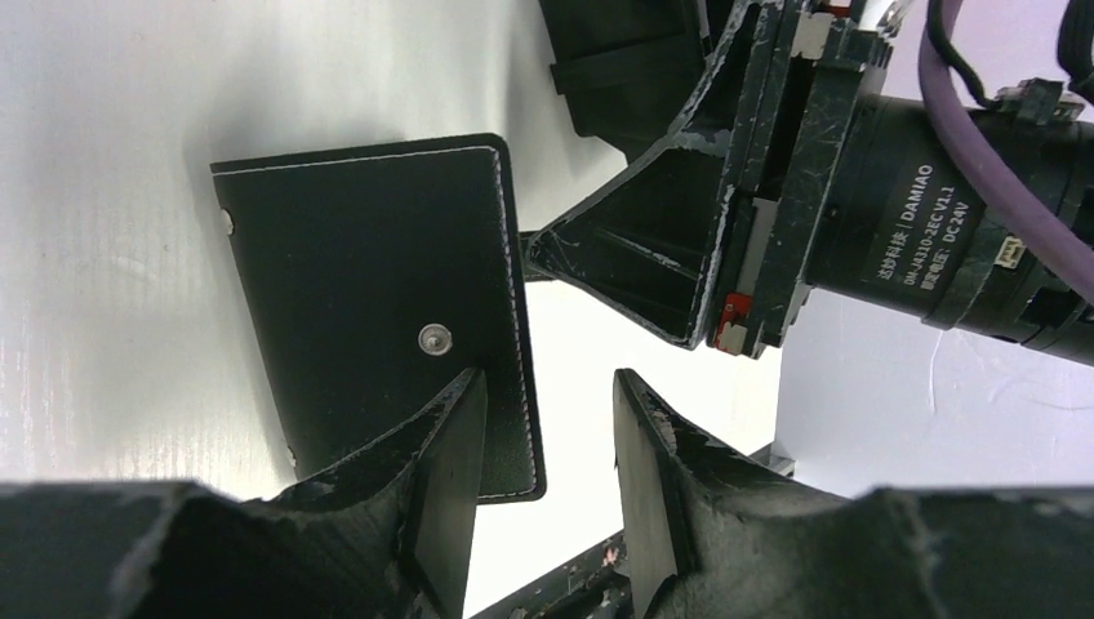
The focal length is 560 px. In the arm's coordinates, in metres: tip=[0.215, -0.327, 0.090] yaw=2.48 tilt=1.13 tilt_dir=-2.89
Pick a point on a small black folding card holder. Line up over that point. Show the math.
Small black folding card holder: pixel (377, 245)
Going straight down, the gripper lands at: (524, 376)
Offset right in the image ~ -0.026 m
Offset up in the image ~ 0.037 m
Image right, in the arm's axes = (cos(yaw), sin(yaw)) = (cos(2.48), sin(2.48)) = (-0.789, 0.614)
Image up, in the arm's axes = (-sin(yaw), cos(yaw)) = (-0.614, -0.789)
Move = offset right * image right + offset up * image up = -0.026 * (-0.789, 0.614) + 0.037 * (-0.614, -0.789) = (-0.002, -0.045) m
Goal = tip + move = (0.215, -0.327) + (-0.002, -0.045) = (0.213, -0.372) m
Length of the move = sqrt((-0.002)**2 + (-0.045)**2) = 0.045 m
Already lined up (within 0.02 m)? 0.045 >= 0.02, so no
